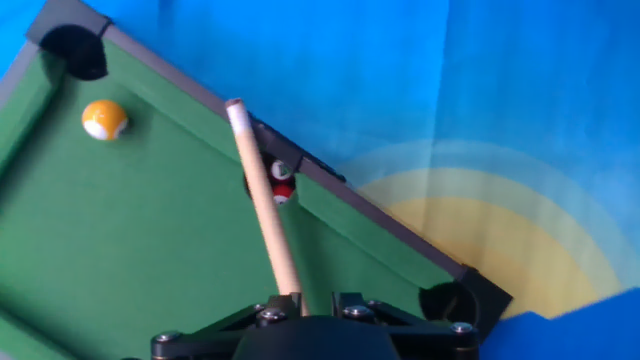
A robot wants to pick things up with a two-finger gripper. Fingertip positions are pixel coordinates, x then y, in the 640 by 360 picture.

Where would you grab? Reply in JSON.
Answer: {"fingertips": [[74, 106], [138, 134]]}

